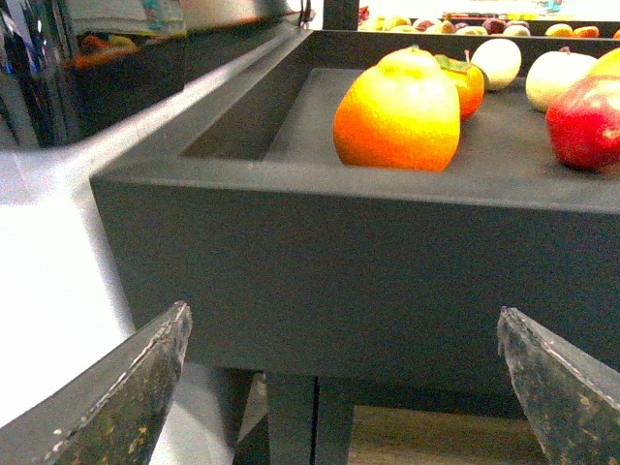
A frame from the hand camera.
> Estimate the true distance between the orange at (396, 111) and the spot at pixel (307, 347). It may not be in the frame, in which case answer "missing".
Looks like 15.0 cm.
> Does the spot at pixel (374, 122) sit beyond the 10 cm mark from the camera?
yes
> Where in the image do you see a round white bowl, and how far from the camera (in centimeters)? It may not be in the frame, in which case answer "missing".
missing
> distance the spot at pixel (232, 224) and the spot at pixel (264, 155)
I'd say 18.3 cm.
